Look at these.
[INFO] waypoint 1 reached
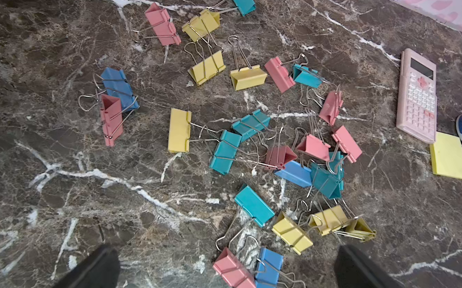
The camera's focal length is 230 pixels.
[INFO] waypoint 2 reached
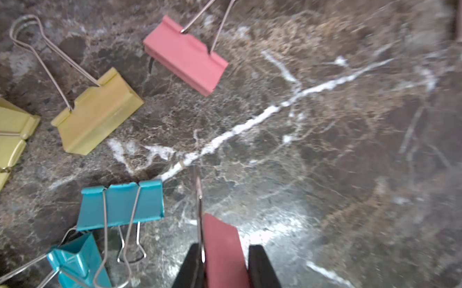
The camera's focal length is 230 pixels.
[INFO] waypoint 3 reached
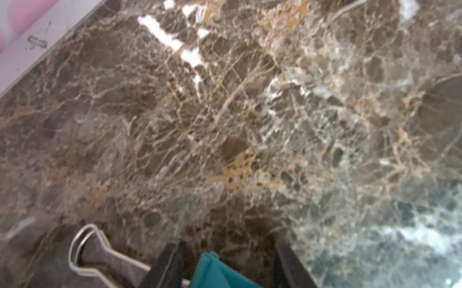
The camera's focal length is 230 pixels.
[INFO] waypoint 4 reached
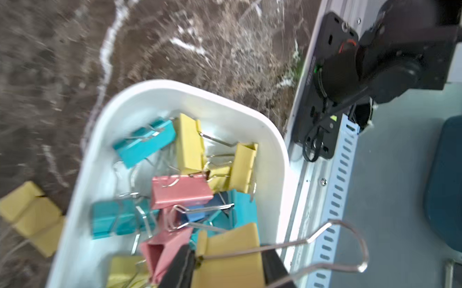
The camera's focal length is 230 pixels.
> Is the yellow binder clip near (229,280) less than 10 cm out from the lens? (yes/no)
Yes.
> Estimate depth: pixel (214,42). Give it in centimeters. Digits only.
26
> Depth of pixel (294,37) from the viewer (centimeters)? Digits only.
31
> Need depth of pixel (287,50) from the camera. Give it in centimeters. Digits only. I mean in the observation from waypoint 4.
31
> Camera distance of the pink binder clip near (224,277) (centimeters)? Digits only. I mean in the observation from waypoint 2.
9
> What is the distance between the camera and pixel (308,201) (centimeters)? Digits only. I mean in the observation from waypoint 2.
20
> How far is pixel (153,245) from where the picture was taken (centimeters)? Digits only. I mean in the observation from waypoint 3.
11
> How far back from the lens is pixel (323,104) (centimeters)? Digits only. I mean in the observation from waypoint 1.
38
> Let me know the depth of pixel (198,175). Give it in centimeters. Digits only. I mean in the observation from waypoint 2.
17
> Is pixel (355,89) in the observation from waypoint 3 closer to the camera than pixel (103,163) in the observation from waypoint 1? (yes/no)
Yes.
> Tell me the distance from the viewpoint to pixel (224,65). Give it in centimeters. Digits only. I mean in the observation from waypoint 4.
26
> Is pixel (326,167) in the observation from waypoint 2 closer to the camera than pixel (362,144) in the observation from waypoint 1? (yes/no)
Yes.
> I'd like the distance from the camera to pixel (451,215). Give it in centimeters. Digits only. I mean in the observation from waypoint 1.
43
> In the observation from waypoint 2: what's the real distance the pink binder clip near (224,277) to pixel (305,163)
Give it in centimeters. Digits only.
13
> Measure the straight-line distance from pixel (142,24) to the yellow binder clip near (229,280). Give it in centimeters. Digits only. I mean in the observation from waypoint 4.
23
